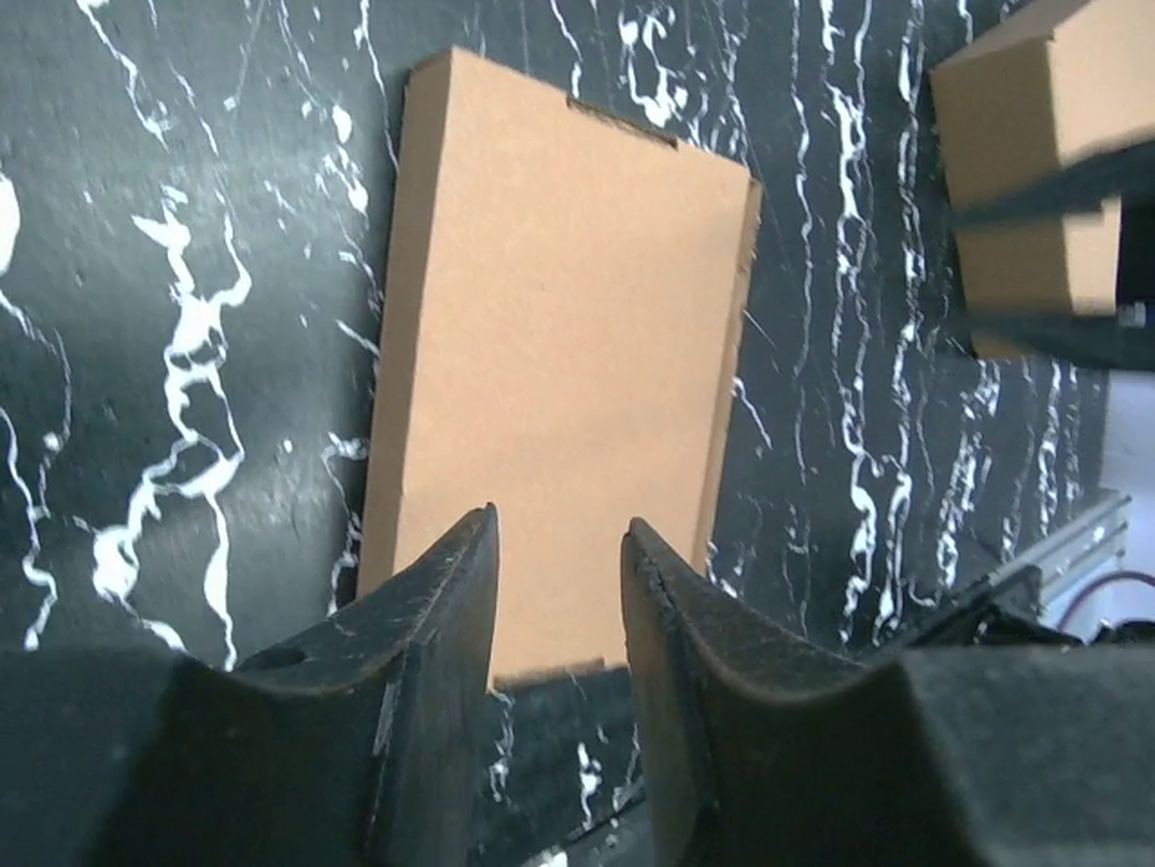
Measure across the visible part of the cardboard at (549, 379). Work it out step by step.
True size ≈ 19.4 cm
Opposite edges: (507, 677), (589, 107)
Size in pixels = √((589 - 507)² + (677 - 107)²) = 576 px
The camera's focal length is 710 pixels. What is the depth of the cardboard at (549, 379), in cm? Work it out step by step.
Distance = focal length · true size / size in pixels = 710 · 19.4 / 576 = 23.9 cm
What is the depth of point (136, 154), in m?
0.189
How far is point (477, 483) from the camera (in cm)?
22.7
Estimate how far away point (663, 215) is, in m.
0.254
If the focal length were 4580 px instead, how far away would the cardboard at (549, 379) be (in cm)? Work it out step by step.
Distance = focal length · true size / size in pixels = 4580 · 19.4 / 576 = 154.3 cm
